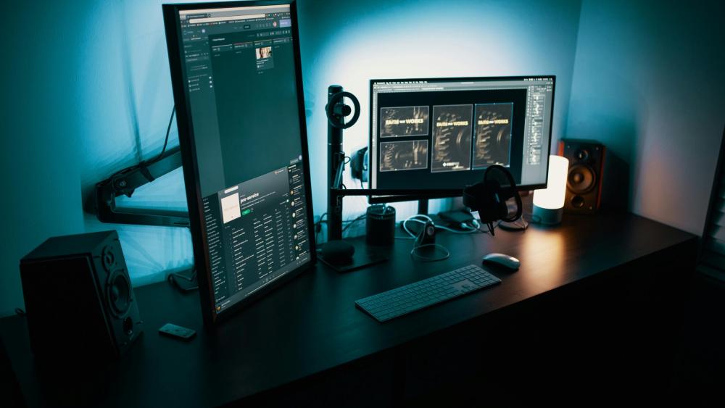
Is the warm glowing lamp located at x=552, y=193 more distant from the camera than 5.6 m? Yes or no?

no

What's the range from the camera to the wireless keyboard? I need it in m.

2.02 m

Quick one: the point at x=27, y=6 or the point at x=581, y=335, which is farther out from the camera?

the point at x=581, y=335

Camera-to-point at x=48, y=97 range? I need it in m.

1.89 m

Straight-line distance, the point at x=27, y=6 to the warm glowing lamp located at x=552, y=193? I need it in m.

1.62 m

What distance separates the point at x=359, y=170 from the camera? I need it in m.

2.37 m

